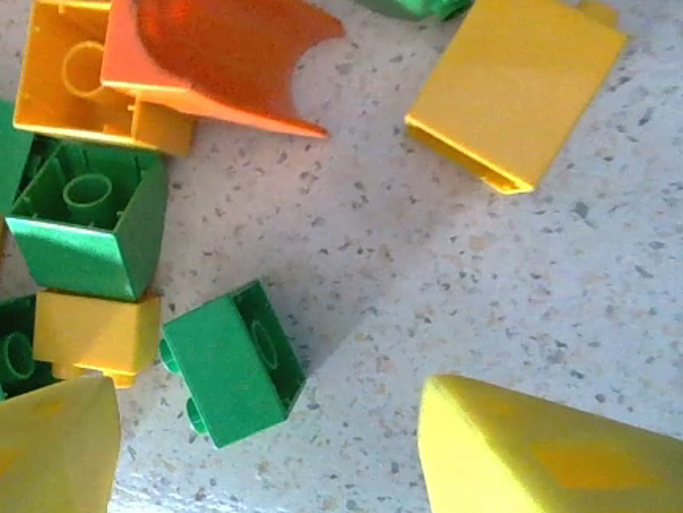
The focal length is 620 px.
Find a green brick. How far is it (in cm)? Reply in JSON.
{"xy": [229, 348], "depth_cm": 14.3}
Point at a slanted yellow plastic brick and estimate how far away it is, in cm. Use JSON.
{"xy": [527, 60], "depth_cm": 13.2}
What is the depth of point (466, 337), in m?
0.162
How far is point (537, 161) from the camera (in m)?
0.130
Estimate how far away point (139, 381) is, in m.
0.180
